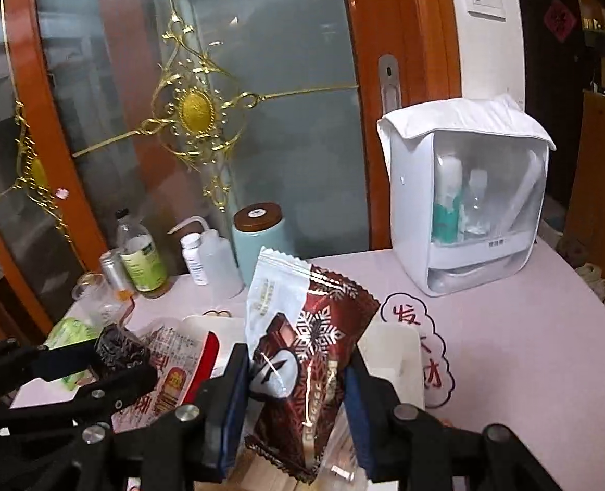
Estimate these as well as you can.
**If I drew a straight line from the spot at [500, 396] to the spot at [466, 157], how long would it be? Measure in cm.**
approximately 32.9 centimetres

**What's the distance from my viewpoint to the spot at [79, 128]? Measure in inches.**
approximately 19.9 inches

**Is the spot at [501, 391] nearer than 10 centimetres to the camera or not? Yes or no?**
no

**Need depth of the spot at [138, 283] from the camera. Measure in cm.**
approximately 57.6 centimetres

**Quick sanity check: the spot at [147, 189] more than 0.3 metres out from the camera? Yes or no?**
yes

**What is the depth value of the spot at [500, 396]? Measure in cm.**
approximately 31.7 centimetres

